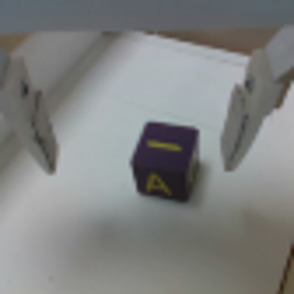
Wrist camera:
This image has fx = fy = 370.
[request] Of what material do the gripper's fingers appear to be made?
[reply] The gripper's fingers appear to be made of a hard material, possibly plastic.
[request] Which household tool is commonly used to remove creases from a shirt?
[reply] A clothes iron.
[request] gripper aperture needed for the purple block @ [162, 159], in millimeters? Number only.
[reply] 35
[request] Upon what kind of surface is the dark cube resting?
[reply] The dark cube is resting on a flat, whitish surface.
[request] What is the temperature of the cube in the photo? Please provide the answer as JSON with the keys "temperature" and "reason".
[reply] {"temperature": null, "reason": "The temperature of the cube cannot be determined from a photo."}
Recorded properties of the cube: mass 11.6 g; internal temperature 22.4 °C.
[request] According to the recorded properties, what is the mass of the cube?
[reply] The recorded mass of the cube is 11.6 g.
